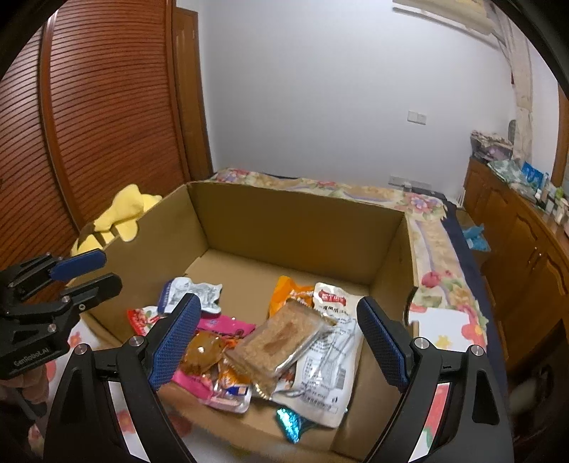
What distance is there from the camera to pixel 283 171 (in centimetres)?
206.4

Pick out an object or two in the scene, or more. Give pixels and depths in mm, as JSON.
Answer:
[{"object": "sesame candy pack", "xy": [280, 338], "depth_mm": 194}, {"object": "white packet", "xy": [330, 363], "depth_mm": 188}]

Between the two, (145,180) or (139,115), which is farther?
(145,180)

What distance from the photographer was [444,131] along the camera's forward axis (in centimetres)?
128.1

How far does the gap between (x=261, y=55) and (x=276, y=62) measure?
0.161m

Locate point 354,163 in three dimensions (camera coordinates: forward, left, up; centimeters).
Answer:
(178.9, -67.4, 64.6)

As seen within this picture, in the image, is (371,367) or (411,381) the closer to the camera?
(411,381)

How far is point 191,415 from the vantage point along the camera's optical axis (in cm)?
12.8

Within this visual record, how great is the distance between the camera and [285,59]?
4.518 feet

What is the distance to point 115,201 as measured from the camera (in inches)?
22.08

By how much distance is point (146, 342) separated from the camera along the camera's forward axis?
6.8 centimetres

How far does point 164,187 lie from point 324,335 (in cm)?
108.8

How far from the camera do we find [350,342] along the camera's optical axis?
0.214 meters

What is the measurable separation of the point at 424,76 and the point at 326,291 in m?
1.893

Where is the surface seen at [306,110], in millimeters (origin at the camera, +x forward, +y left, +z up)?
(1628, -234, 1064)

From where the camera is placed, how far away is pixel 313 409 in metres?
0.151

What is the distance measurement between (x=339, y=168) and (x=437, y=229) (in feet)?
3.948

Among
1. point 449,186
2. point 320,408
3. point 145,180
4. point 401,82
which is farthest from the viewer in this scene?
point 449,186
